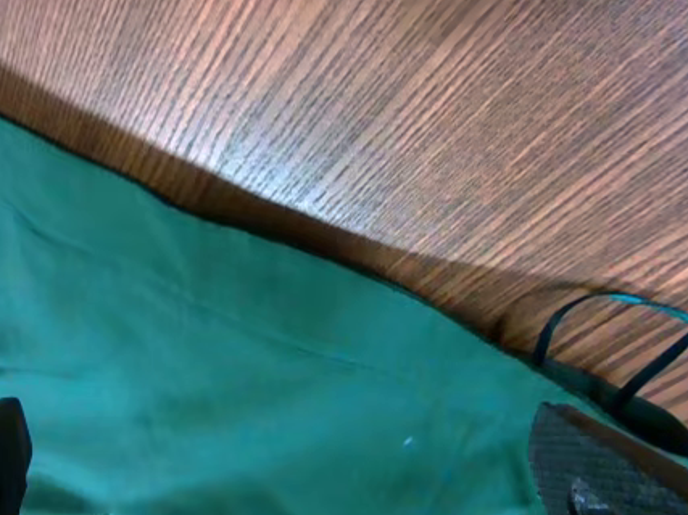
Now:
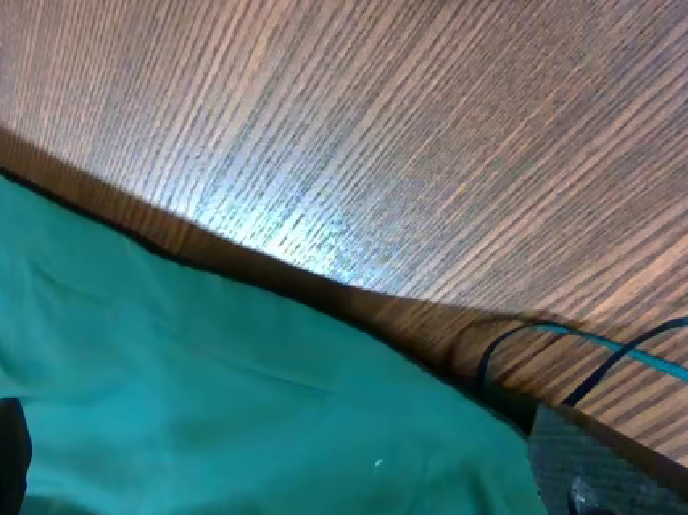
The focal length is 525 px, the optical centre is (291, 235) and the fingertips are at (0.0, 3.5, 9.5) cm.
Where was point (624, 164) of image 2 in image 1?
out of view
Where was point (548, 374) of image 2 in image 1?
[609, 348]
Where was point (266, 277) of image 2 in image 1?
[299, 236]
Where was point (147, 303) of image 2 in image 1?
[156, 263]
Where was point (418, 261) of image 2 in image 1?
[477, 221]
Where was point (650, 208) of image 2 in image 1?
out of view
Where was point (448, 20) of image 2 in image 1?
out of view
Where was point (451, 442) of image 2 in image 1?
[496, 420]
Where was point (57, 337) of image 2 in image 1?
[44, 300]
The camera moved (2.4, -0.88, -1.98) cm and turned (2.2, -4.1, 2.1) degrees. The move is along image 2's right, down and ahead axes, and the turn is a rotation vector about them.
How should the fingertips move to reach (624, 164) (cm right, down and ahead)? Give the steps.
Same point in image 1: out of view, so can't triangulate
Estimated depth ≈ 13.1 cm
Right of the camera = (x − centre x) × depth / focal length = (624 − 291) × 13.1 / 525 = 8.3 cm
Down from the camera = (y − centre y) × depth / focal length = (164 − 235) × 13.1 / 525 = -1.8 cm
From the fingertips = (right, down, depth) − fingertips = (8.3, -1.8, 13.1) − (0.0, 3.5, 9.5) = (8.3, -5.3, 3.6) cm
Would the fingertips close on that exact spot? no
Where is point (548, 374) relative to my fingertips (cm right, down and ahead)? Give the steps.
Same point in image 1: (609, 348)
Lens distortion: small
Without the rotation = (609, 348) rotated by (-2.2, 4.1, -2.1) degrees = (671, 362)
Disparity in x = 671 − 548 = 123 px
Pixels from centre = 671 − 291 = 380 px
Depth = (focal length × move right − pixels from centre × move ahead) / disparity = (525 × 2.4 − 380 × (-1.98)) / 123 = (1260 − (-752.4)) / 123 = 2012.4 / 123 = 16.4 cm
Right of the camera = (x − centre x) × depth / focal length = (548 − 291) × 16.4 / 525 = 8.0 cm
Down from the camera = (y − centre y) × depth / focal length = (374 − 235) × 16.4 / 525 = 4.3 cm
From the fingertips = (right, down, depth) − fingertips = (8.0, 4.3, 16.4) − (0.0, 3.5, 9.5) = (8.0, 0.8, 6.9) cm
Would the fingertips close on that exact spot? no
